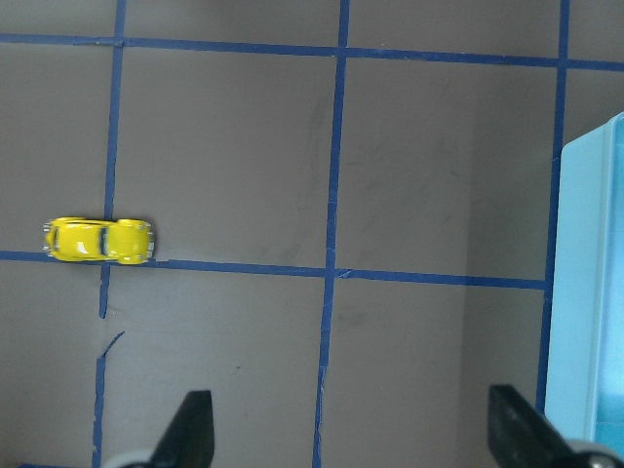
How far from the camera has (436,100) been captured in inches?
19.15

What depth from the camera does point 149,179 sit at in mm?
495

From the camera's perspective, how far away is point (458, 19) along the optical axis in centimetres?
48.4

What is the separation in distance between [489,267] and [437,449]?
0.207 meters

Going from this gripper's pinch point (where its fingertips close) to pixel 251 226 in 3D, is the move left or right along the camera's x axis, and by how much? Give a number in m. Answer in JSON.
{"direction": "left", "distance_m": 0.080}

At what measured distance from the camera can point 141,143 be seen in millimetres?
494

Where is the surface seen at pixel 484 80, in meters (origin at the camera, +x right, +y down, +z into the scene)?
(0.182, -0.165, 0.485)

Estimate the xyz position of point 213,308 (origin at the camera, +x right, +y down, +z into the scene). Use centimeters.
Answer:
(-11.0, 8.1, 49.6)

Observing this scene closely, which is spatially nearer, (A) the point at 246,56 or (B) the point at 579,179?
(B) the point at 579,179

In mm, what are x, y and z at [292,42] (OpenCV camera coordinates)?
(-23, -206, 488)

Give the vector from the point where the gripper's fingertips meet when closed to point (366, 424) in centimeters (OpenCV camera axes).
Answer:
(4.5, 15.0, 33.5)

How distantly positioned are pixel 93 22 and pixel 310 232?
32.8cm

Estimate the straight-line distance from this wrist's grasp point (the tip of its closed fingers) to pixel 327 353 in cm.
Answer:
34.2

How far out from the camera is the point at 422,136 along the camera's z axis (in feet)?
1.600

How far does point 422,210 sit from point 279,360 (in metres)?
0.225

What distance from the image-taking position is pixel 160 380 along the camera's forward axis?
49.8 cm

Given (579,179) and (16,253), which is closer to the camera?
(579,179)

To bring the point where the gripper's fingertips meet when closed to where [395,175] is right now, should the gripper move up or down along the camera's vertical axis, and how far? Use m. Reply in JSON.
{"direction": "up", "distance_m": 0.120}

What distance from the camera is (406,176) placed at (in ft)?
1.604

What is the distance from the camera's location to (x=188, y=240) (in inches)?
19.50

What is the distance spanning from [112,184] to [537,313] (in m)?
0.483

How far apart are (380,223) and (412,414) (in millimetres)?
211

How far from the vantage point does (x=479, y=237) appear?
0.489m

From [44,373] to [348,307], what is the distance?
0.345 meters

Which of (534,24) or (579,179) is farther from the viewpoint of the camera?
(534,24)
